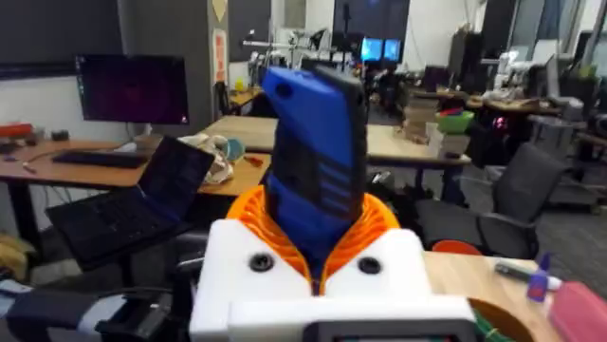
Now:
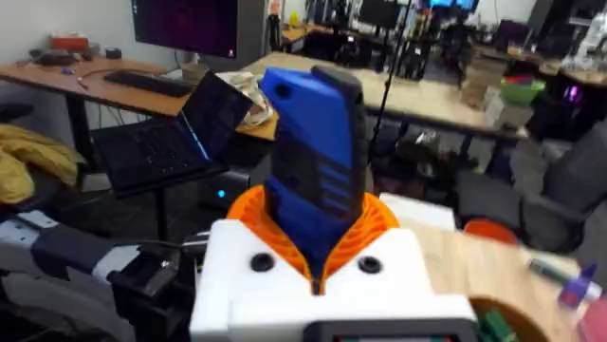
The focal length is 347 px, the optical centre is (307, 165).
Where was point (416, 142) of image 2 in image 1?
[373, 181]
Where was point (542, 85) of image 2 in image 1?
[470, 114]
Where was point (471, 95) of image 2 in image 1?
[413, 132]
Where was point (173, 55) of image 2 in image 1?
[124, 130]
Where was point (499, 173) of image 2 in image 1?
[453, 199]
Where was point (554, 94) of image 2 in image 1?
[484, 124]
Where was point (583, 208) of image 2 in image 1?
[531, 217]
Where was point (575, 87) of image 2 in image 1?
[500, 118]
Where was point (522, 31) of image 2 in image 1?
[444, 75]
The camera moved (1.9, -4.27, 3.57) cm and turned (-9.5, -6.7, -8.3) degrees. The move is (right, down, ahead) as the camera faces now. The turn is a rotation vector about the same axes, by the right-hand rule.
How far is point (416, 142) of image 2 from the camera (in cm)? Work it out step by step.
In image 1: (373, 181)
Lens distortion: small
Corrected for the turn = (373, 181) rotated by (9.5, 6.7, 8.3) degrees = (418, 136)
Parallax in y = 136 − 142 = -6 px, too small to triangulate
Depth ≈ 229.2 cm
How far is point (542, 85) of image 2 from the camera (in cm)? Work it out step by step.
In image 1: (470, 114)
Lens distortion: small
Corrected for the turn = (470, 114) rotated by (9.5, 6.7, 8.3) degrees = (540, 78)
Parallax in y = 78 − 85 = -7 px, too small to triangulate
Depth ≈ 178.5 cm
